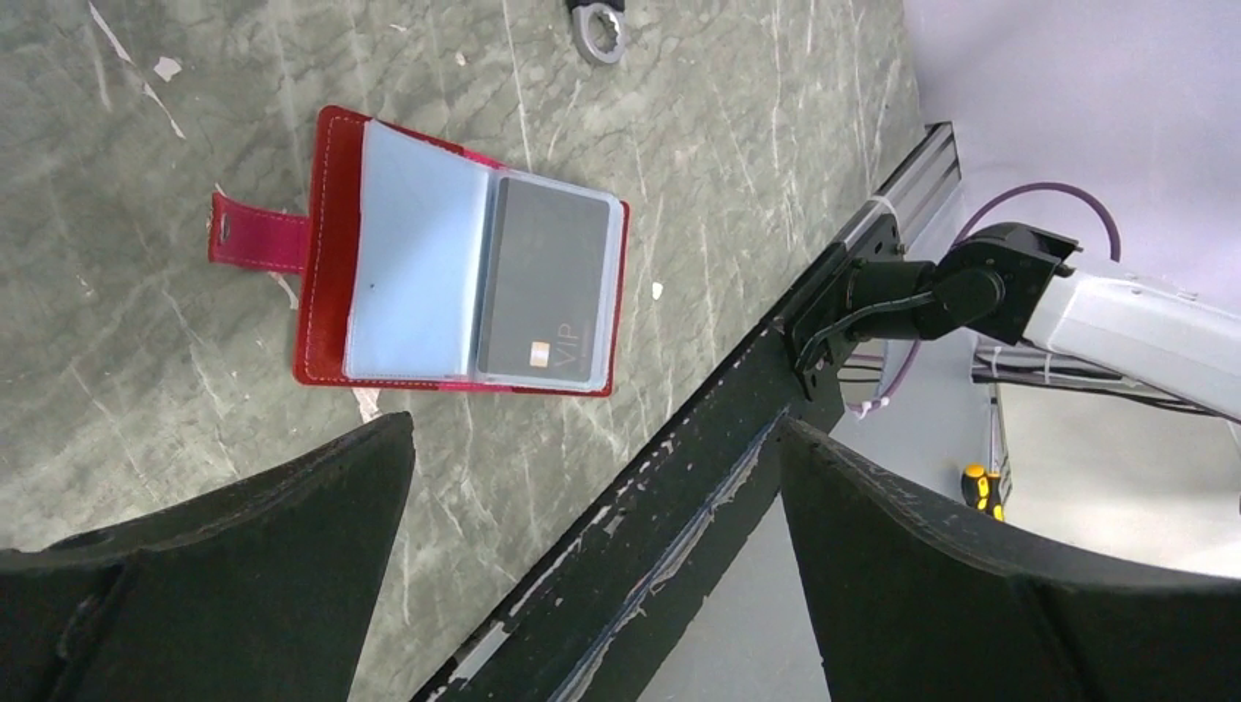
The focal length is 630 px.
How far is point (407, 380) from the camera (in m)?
0.25
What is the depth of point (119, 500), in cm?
20.1
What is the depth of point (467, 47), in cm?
27.6
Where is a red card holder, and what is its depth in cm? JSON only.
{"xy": [277, 242], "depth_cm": 22.7}
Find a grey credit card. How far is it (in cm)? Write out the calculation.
Pixel: (549, 225)
Edge pixels: (533, 378), (554, 189)
Size in the image = sqrt((554 - 533)**2 + (378 - 189)**2) = 190 px
True size ~ 8.5 cm
Depth = focal length * true size / size in the image = 630 * 8.5 / 190 = 28.2 cm
